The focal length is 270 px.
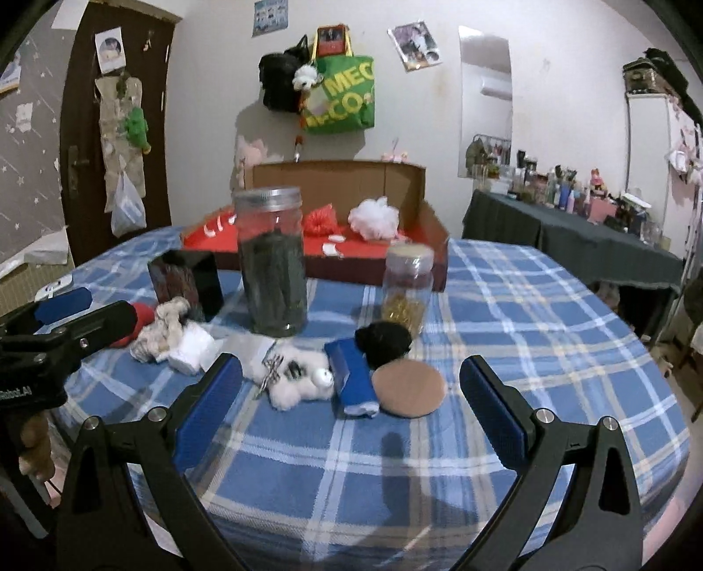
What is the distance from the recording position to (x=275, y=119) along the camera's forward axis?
1215 millimetres

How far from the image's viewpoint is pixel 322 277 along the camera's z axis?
1.049ft

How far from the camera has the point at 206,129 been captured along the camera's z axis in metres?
1.256

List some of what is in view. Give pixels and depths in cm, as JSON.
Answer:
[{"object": "white plush toy", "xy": [299, 380], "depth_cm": 17.7}, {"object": "small jar", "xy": [407, 286], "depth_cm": 22.1}]

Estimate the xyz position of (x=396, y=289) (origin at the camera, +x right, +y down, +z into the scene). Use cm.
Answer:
(3.9, 0.8, 22.6)

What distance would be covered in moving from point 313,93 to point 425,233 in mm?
974

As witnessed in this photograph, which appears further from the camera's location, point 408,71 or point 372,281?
point 408,71

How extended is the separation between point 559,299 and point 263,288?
36.8 cm

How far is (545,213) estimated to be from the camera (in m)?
0.814

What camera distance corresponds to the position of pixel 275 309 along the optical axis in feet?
0.737

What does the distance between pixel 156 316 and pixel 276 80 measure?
1.177 metres

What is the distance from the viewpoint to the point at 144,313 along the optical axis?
0.224 metres

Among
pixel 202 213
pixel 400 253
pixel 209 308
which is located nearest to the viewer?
pixel 400 253

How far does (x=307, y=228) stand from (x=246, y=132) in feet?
3.819

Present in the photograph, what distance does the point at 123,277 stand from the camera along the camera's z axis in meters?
0.335

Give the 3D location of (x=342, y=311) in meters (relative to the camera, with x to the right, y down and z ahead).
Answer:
(-0.007, 0.032, 0.279)

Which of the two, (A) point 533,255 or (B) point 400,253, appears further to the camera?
(A) point 533,255

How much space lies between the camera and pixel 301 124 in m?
1.077
